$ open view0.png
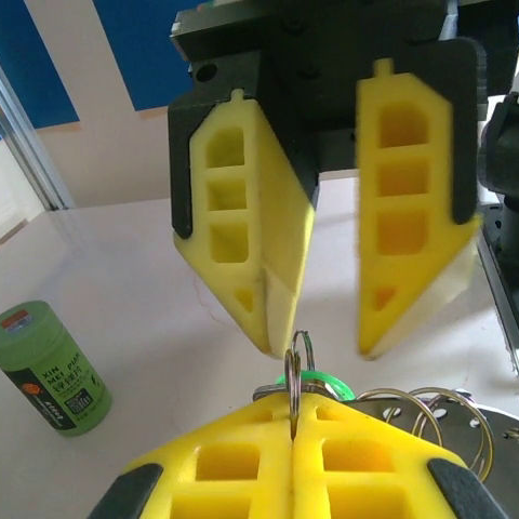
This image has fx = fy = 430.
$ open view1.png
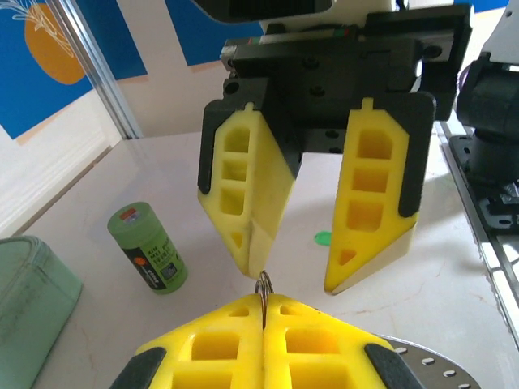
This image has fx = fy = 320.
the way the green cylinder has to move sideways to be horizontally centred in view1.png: right.
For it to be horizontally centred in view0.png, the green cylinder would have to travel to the right.
